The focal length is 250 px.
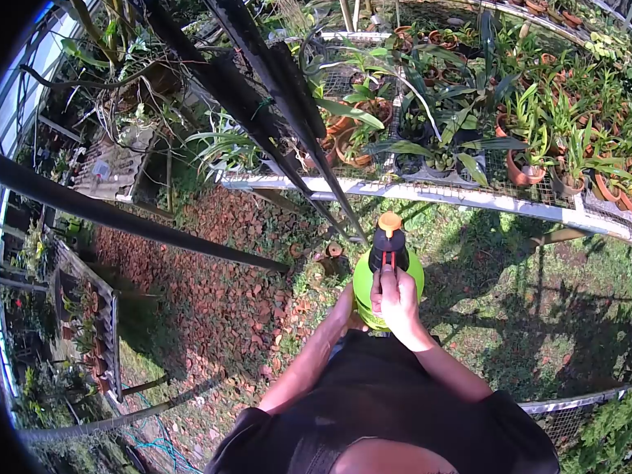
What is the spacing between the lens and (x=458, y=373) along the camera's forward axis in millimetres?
311

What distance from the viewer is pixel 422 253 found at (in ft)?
4.321

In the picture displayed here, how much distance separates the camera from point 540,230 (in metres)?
1.094

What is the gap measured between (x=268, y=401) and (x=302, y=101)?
20.07 inches

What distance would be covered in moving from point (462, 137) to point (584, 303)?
4.559 feet

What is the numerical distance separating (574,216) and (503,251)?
694mm

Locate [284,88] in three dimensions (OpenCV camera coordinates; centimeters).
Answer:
(-4.9, -19.7, 29.4)

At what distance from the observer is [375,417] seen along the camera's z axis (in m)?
0.218

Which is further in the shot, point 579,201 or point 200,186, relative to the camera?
point 200,186

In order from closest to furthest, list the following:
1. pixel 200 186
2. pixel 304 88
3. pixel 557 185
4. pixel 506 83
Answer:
pixel 304 88 → pixel 506 83 → pixel 557 185 → pixel 200 186

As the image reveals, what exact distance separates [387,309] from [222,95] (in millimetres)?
399

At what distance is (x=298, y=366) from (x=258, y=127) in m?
0.437

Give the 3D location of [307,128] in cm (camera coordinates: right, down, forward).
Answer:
(-1.8, -17.8, 38.7)

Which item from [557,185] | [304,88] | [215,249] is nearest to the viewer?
[304,88]

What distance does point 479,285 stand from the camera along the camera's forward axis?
3.895ft

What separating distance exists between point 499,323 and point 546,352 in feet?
1.417

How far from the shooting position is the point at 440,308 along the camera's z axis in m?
1.223

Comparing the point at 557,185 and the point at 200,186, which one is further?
the point at 200,186

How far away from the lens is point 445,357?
0.319m

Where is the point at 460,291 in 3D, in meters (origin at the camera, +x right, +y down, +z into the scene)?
(0.794, 0.308, 1.214)

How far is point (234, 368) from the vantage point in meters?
1.430

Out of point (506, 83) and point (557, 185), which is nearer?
point (506, 83)

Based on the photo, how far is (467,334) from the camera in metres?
1.136
